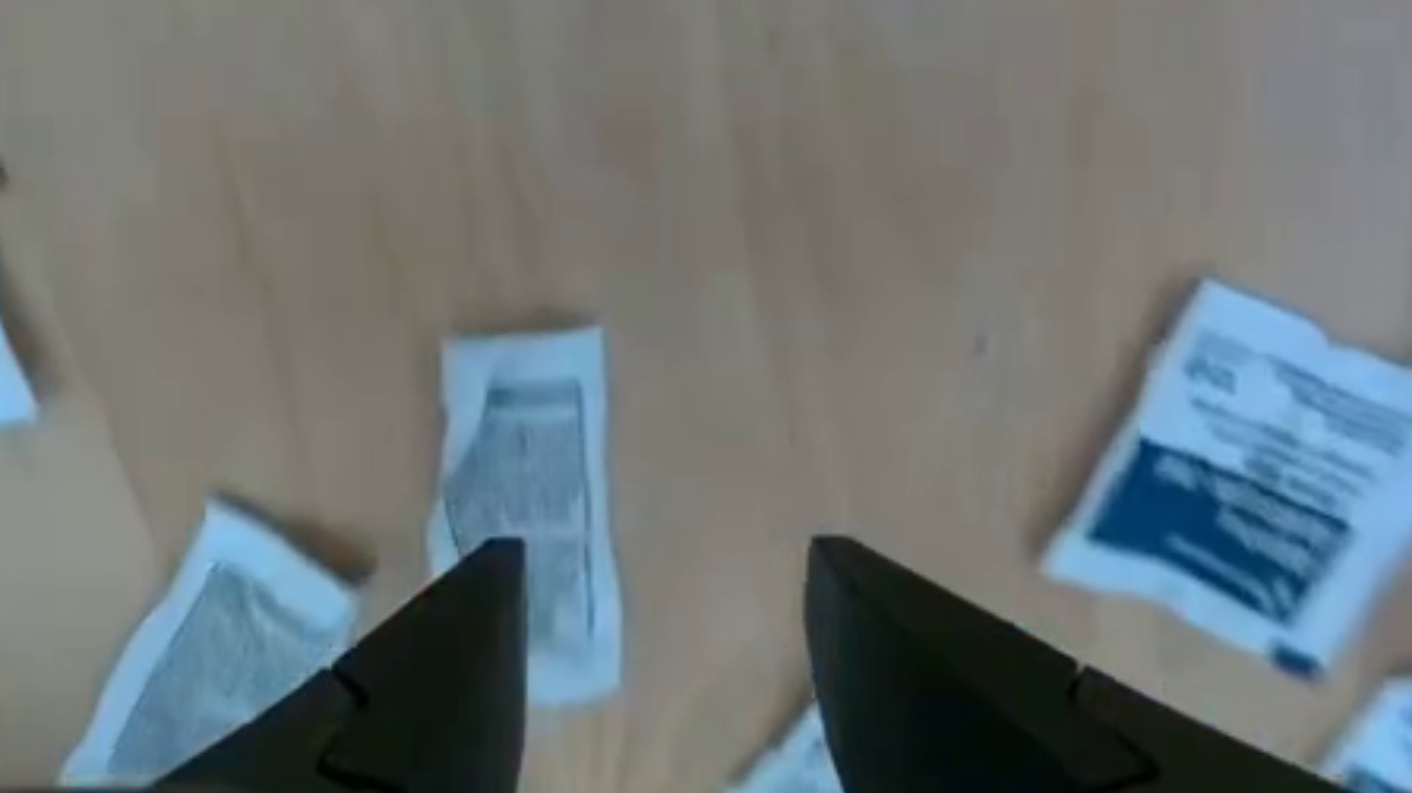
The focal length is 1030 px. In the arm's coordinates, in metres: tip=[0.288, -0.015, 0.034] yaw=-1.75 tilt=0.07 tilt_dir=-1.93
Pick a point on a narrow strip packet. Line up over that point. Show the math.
Narrow strip packet: pixel (532, 500)
Spot straight below the gripper: (621, 436)
Gap right in the image: about -0.014 m
Gap up in the image: about -0.010 m
Image right, in the arm's axes = (cos(yaw), sin(yaw)) = (cos(-1.75), sin(-1.75)) = (-0.178, -0.984)
Image up, in the arm's axes = (-sin(yaw), cos(yaw)) = (0.984, -0.178)
Move = gap right * image right + gap up * image up = -0.014 * (-0.178, -0.984) + (-0.010) * (0.984, -0.178) = (-0.007, 0.016) m
Target = tip + move = (0.288, -0.015) + (-0.007, 0.016) = (0.281, 0.001) m
Length of the move = sqrt((-0.007)^2 + 0.016^2) = 0.017 m
Lined up before the move (within 0.02 m)? 0.017 < 0.02, so yes
